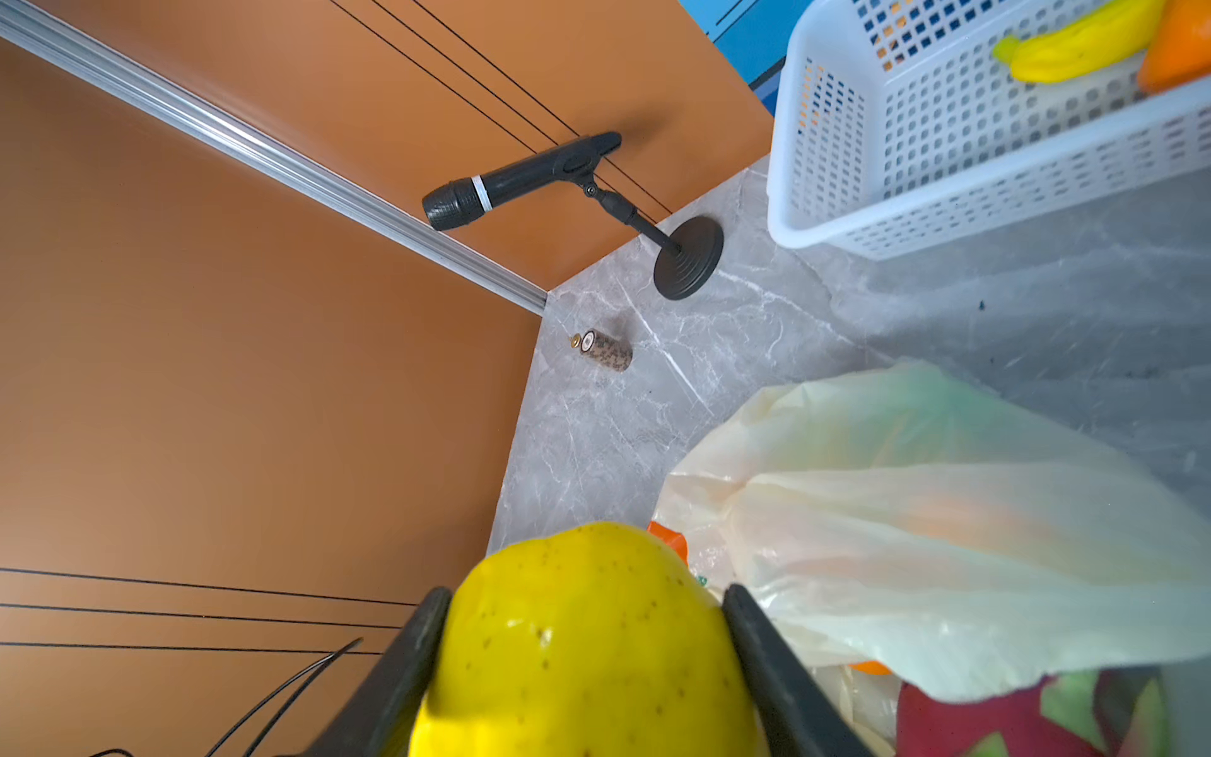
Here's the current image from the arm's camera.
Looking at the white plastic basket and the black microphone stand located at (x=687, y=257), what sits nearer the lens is the white plastic basket.
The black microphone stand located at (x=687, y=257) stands seventeen centimetres high.
